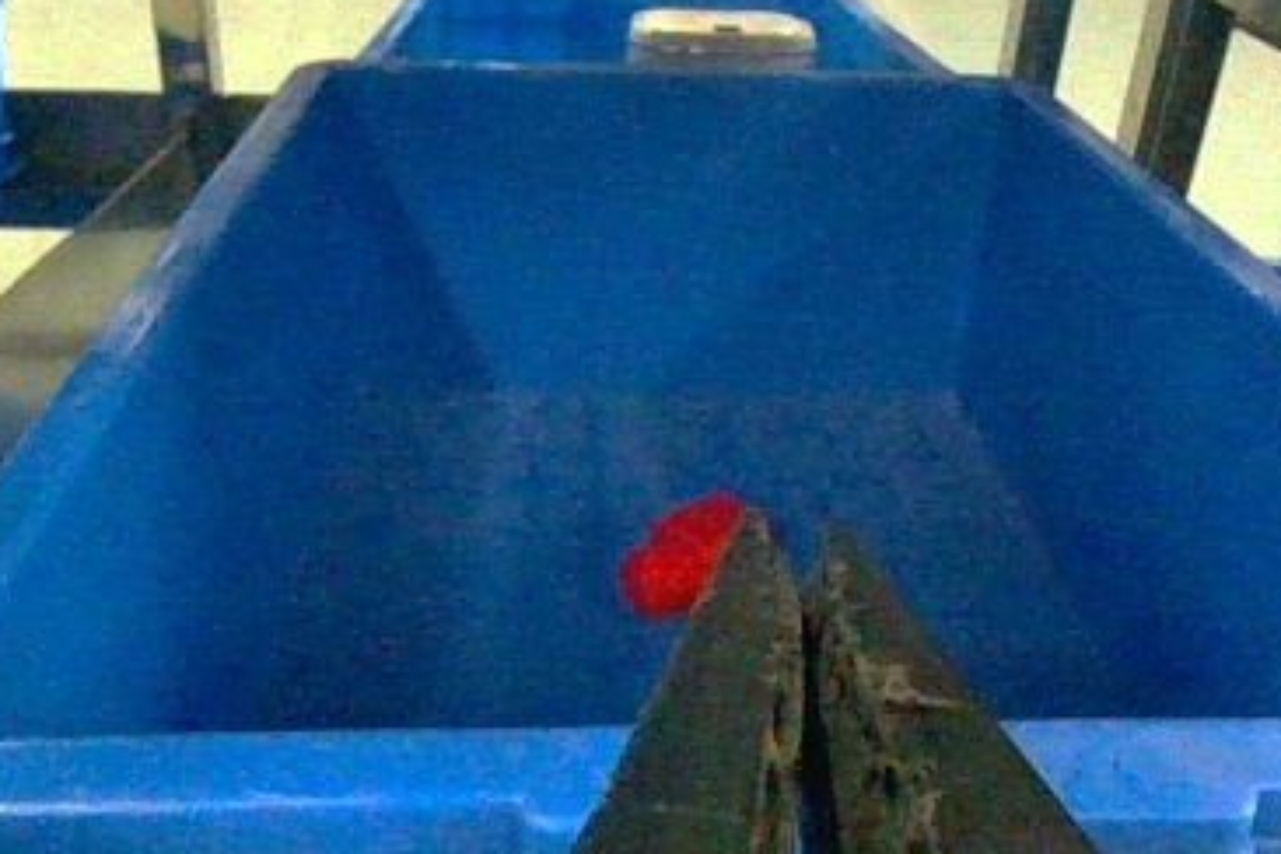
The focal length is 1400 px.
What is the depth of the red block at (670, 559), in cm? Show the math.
Real size ≈ 5.6 cm
Opposite edges: (641, 615), (704, 494)
Size in pixels = √((704 − 641)² + (615 − 494)²) = 136 px
Distance from the camera = focal length × real size / size in pixels = 1400 × 5.6 / 136 = 57.6 cm
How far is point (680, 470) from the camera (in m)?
0.66
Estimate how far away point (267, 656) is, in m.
0.50
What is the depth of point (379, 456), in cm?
65.4
